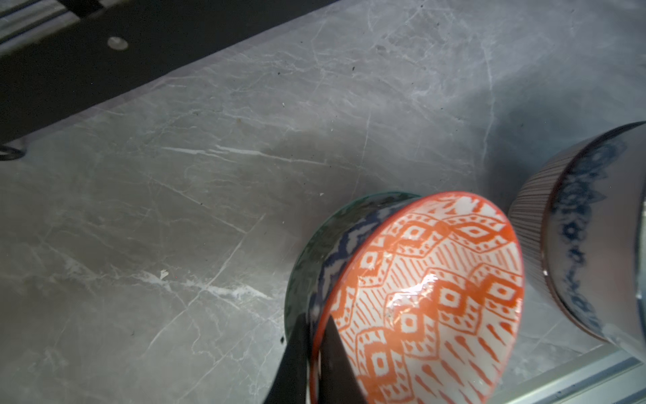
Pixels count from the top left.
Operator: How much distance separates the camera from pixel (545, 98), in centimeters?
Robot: 17.5 cm
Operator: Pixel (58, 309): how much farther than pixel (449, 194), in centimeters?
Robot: 8.3 cm
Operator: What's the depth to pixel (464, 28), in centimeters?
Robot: 17.1 cm
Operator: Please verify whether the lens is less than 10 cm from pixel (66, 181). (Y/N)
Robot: N
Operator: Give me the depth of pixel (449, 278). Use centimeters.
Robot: 12.8 cm
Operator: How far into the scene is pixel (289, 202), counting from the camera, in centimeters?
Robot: 17.6 cm
